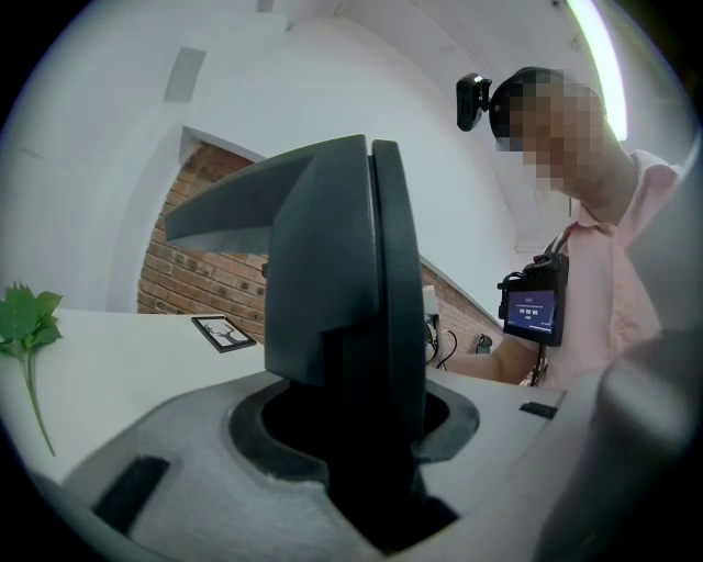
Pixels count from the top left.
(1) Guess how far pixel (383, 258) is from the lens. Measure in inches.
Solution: Roughly 2.7 in
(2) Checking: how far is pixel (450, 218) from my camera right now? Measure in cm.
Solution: Roughly 110.8 cm
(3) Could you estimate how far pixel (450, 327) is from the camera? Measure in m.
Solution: Roughly 1.520 m
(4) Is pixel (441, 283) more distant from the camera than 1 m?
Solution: Yes
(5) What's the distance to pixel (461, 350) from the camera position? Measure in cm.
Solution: Roughly 175.9 cm
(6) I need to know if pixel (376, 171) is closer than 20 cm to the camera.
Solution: Yes
